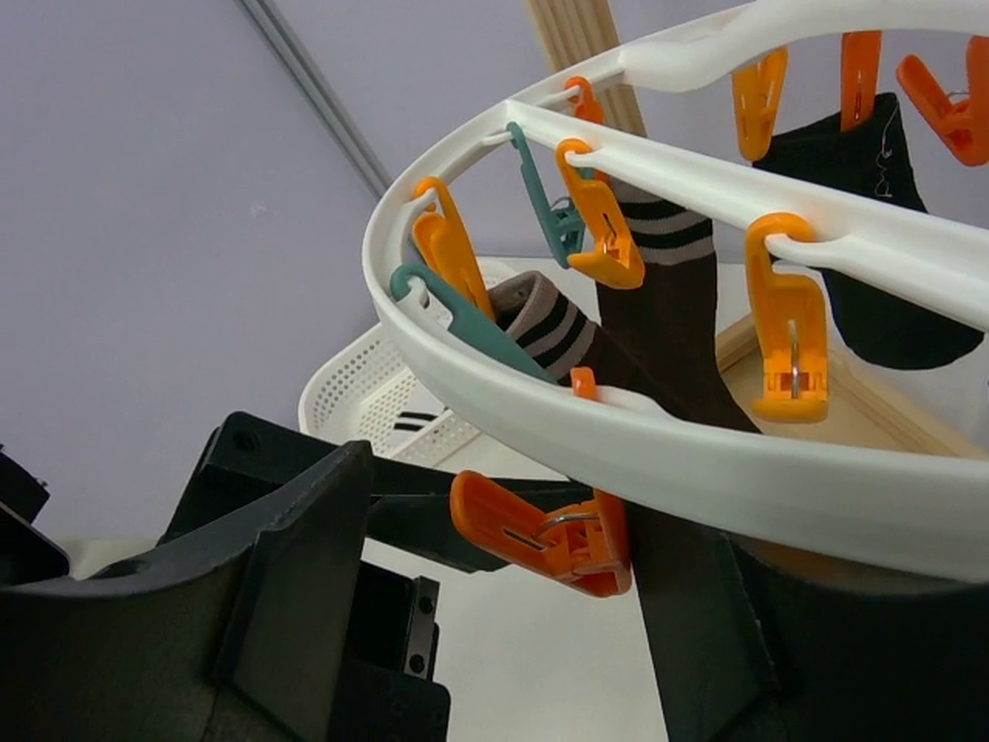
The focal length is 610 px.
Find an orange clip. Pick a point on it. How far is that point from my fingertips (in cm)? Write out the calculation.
Where the fingertips would meet: pixel (493, 456), depth ≈ 14.9 cm
Orange clip: pixel (788, 302), depth ≈ 14.2 cm
Forward = object depth - fingertip depth = 14.2 - 14.9 = -0.7 cm
Right of the fingertips ≈ 7.0 cm
Down from the fingertips ≈ -3.7 cm
Straight-line distance = √(forward² + right² + down²) = √((-0.7)² + 7.0² + (-3.7)²) = 7.9 cm
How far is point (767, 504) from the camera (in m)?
0.080
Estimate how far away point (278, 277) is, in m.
0.899
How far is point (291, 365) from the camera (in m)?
0.939
